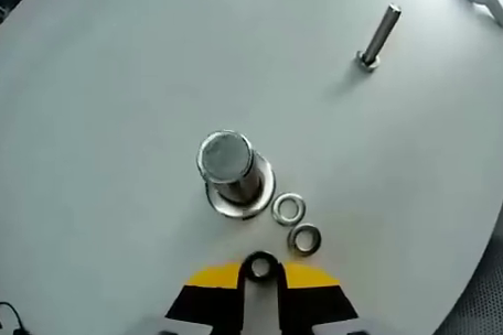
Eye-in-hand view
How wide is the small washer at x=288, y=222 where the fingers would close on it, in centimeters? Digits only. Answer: 1.9
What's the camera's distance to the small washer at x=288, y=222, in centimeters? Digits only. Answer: 13.0
